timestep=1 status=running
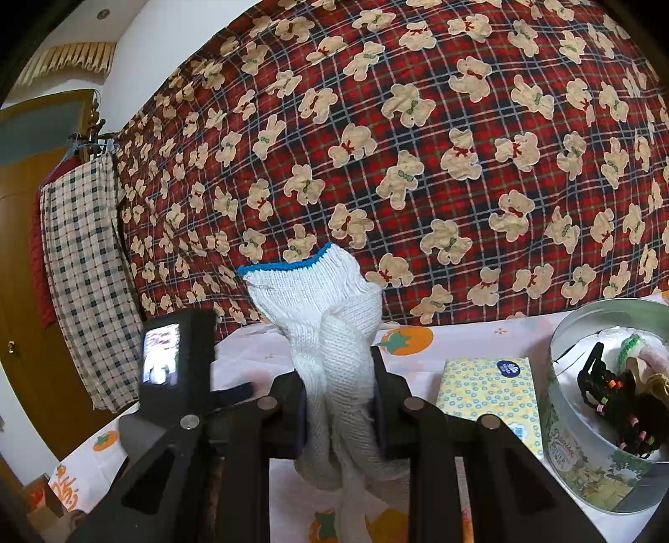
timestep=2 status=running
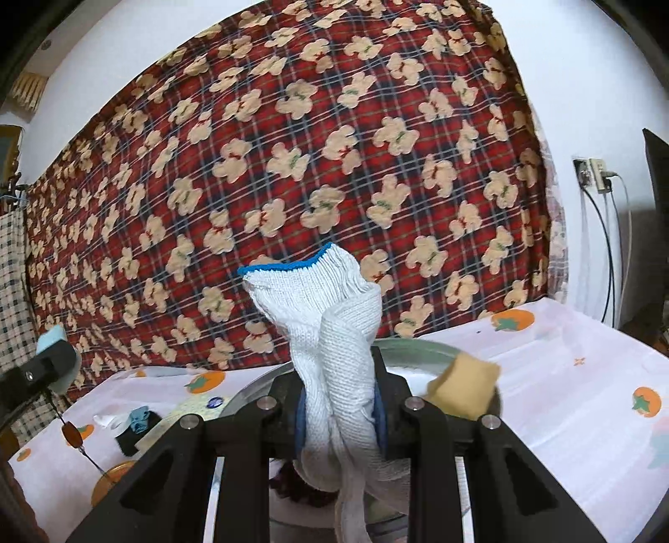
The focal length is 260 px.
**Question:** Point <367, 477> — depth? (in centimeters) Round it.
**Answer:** 8

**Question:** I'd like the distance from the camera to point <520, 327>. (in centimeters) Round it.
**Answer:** 36

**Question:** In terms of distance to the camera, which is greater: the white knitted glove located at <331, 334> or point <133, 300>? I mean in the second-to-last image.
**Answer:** point <133, 300>

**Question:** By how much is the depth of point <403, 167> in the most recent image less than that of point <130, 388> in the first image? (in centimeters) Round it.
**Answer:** 33

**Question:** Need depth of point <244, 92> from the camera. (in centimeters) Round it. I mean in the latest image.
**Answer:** 33

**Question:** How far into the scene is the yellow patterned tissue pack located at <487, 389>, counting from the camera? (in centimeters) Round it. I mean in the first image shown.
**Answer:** 18

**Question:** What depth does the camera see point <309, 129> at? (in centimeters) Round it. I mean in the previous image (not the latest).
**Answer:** 35

